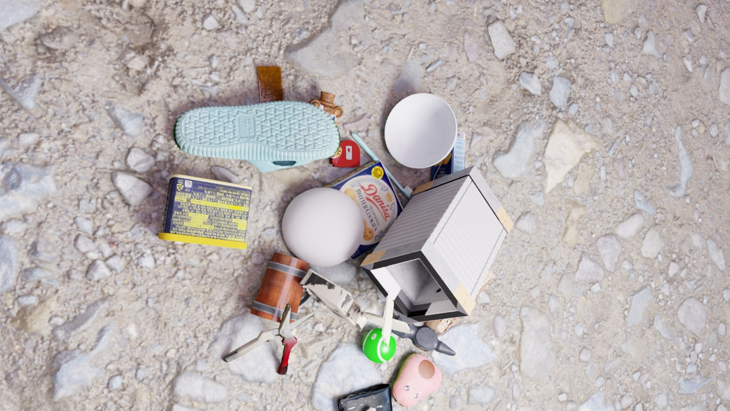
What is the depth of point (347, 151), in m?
0.989
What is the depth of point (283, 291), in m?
0.889
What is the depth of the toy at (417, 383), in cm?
105.4
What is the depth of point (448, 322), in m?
1.071
